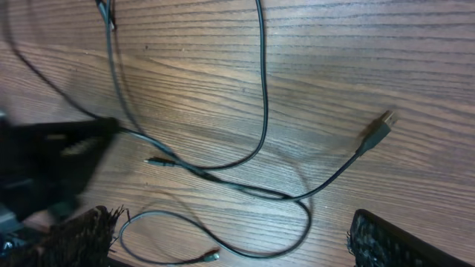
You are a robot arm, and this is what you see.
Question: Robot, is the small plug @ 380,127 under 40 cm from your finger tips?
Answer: Yes.

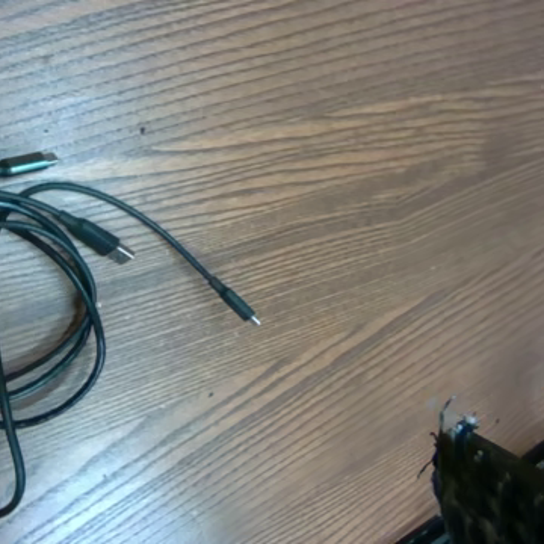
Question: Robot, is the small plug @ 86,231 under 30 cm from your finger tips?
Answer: Yes.

